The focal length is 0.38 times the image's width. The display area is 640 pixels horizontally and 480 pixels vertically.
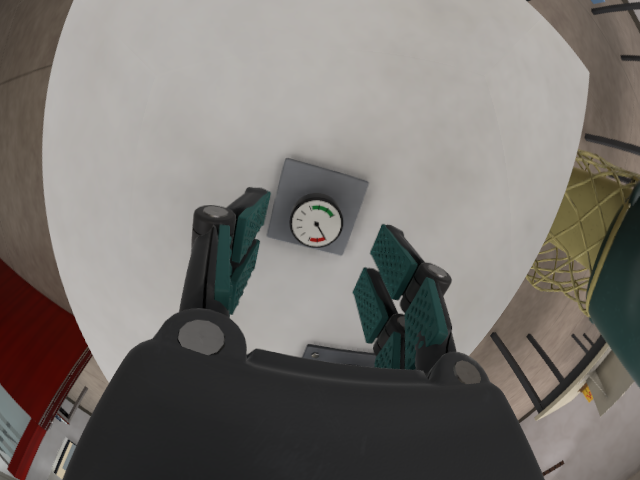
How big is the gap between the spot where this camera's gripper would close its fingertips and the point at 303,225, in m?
0.046

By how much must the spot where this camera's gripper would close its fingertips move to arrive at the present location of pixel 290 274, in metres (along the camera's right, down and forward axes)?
(-0.026, 0.023, 0.101)

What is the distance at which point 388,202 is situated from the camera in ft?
0.664

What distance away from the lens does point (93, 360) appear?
1.547m

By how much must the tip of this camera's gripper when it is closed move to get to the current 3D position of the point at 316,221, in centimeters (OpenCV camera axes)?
(0.0, -2.3, 4.0)

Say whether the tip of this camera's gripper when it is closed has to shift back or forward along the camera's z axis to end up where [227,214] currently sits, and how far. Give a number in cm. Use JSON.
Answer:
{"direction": "back", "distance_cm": 4.6}

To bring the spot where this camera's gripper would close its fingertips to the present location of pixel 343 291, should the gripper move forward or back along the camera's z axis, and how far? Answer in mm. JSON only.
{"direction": "forward", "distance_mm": 111}

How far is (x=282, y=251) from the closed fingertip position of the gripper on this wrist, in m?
0.096

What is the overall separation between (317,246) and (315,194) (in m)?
0.038

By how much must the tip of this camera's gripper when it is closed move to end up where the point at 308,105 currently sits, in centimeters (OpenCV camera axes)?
(-0.7, -11.3, 3.9)

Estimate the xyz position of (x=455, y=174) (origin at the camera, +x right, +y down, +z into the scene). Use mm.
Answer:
(123, -59, 192)

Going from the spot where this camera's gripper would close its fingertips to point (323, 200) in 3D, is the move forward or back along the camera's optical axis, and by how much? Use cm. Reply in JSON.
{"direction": "forward", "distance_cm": 3.4}

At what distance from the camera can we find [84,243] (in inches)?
8.21

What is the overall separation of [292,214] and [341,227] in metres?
0.036

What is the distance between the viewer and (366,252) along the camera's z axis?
22.2 centimetres

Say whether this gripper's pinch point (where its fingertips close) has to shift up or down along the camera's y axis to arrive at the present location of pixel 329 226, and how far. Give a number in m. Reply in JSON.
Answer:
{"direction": "up", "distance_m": 0.020}

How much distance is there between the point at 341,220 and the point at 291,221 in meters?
0.035

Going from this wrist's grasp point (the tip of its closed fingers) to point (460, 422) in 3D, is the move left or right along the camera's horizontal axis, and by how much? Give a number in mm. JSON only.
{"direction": "right", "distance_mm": 27}

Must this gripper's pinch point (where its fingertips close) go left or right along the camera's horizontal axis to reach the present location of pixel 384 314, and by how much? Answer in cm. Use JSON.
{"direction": "right", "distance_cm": 3.3}

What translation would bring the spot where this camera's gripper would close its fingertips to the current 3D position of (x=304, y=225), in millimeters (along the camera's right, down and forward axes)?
(-8, -20, 41)
